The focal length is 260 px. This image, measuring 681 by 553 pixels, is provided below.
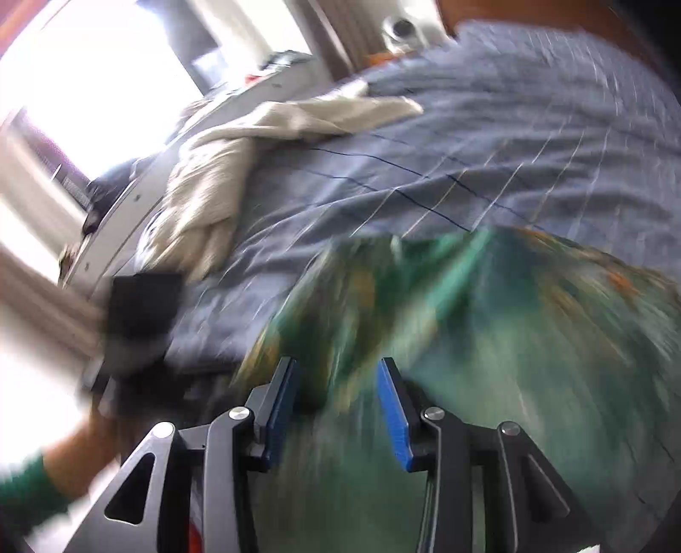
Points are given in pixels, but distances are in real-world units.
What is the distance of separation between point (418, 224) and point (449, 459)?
221 mm

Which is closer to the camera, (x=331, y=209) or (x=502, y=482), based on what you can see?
(x=502, y=482)

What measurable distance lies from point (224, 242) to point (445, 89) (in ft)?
1.646

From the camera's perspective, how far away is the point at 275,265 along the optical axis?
272 millimetres

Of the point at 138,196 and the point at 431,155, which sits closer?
the point at 431,155

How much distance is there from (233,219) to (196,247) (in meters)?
0.072

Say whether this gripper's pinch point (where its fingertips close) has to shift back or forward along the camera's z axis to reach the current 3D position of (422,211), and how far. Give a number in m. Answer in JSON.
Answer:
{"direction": "forward", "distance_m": 0.112}

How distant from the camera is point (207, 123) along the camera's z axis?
4.181 ft

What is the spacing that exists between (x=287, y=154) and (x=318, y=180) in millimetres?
148

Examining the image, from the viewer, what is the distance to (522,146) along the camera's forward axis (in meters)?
0.228

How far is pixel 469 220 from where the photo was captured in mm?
223

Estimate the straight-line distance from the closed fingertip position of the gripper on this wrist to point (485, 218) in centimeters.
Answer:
20.3

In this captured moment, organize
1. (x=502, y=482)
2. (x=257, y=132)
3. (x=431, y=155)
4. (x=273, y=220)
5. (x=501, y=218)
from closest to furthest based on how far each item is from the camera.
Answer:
(x=502, y=482) < (x=501, y=218) < (x=431, y=155) < (x=273, y=220) < (x=257, y=132)

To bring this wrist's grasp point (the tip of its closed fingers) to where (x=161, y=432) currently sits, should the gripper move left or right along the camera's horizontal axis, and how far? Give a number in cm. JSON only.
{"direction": "left", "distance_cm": 5.6}

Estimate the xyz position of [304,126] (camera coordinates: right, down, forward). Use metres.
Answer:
(-0.054, -0.282, 0.373)

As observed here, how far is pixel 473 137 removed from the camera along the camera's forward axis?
261 mm

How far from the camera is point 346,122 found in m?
0.361

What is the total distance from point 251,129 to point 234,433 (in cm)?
50.6

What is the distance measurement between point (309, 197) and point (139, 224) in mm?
1659

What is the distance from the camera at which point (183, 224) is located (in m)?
0.342

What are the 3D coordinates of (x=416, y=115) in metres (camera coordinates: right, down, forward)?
(0.124, -0.277, 0.322)

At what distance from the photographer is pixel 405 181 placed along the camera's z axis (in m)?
0.257

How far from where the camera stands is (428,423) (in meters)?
0.069

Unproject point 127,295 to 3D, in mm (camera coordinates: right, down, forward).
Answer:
(-144, 2, 137)

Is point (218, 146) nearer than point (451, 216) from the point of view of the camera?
No

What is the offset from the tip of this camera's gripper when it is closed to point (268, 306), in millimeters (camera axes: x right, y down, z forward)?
(-68, -23, 123)

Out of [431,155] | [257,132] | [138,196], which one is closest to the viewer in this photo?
[431,155]
